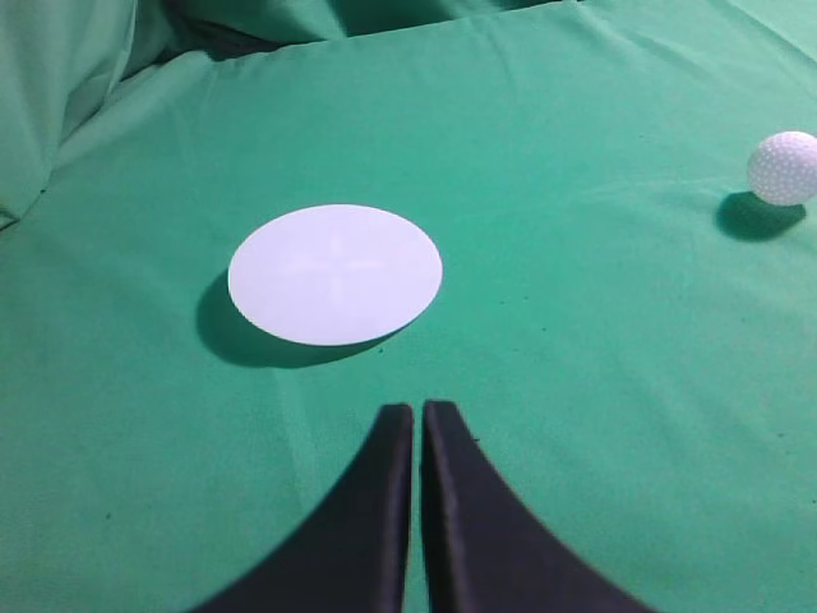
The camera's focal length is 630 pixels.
[request] Relative to my gripper, is the flat white round plate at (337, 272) on the left or the right?
Options: right | left
[reply] left
[request] Quick check: fingertips to the flat white round plate, along the approach axis, how far?
Options: 14.0cm | 22.8cm | 37.2cm
[reply] 22.8cm
